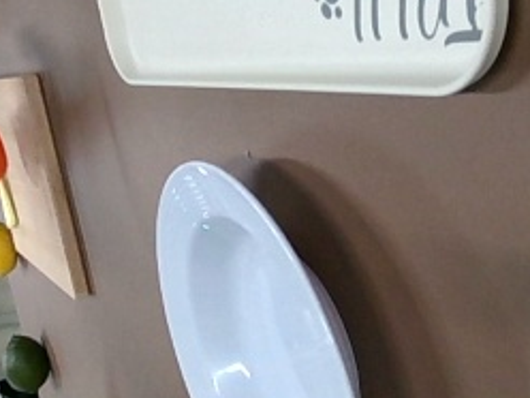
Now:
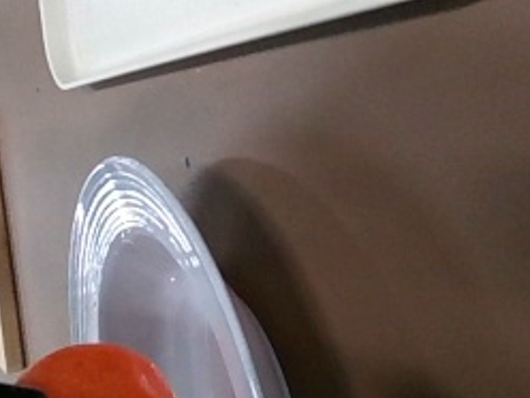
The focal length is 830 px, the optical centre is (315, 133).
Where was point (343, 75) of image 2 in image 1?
[377, 119]
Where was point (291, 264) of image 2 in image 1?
[343, 240]
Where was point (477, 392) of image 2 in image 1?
[481, 336]
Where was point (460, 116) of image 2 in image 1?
[463, 163]
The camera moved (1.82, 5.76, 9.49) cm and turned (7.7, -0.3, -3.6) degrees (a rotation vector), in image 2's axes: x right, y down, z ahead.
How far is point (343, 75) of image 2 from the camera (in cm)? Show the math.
Match in image 1: (377, 119)
Lens distortion: small
Corrected for the turn = (377, 119) rotated by (-7.7, 0.3, 3.6) degrees = (379, 235)
Disparity in y = 235 − 75 = 160 px
Pixels from centre = 235 − 133 = 102 px
Depth = (focal length × move down − pixels from centre × move ahead) ÷ disparity = (830 × 5.76 − 102 × 9.49) ÷ 160 = (4780.8 − 967.98) ÷ 160 = 3812.82 ÷ 160 = 23.8 cm
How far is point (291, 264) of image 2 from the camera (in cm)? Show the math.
Match in image 1: (343, 240)
Lens distortion: small
Corrected for the turn = (343, 240) rotated by (-7.7, 0.3, 3.6) degrees = (338, 358)
Disparity in y = 358 − 264 = 94 px
Pixels from centre = 358 − 133 = 225 px
Depth = (focal length × move down − pixels from centre × move ahead) ÷ disparity = (830 × 5.76 − 225 × 9.49) ÷ 94 = (4780.8 − 2135.25) ÷ 94 = 2645.55 ÷ 94 = 28.1 cm
